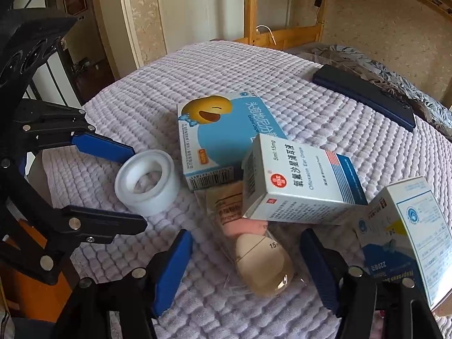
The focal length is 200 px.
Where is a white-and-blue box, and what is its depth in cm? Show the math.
Pixel: (218, 127)
Opposite edges: (180, 148), (278, 124)
Size in pixels = √((278 − 180)² + (148 − 124)²) = 101 px
Actual size ≈ 7.7 cm
Distance from the camera = focal length × actual size ÷ size in pixels = 200 × 7.7 ÷ 101 = 15.2 cm
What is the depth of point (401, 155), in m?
0.167
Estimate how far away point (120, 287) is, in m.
0.061
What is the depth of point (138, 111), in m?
0.203
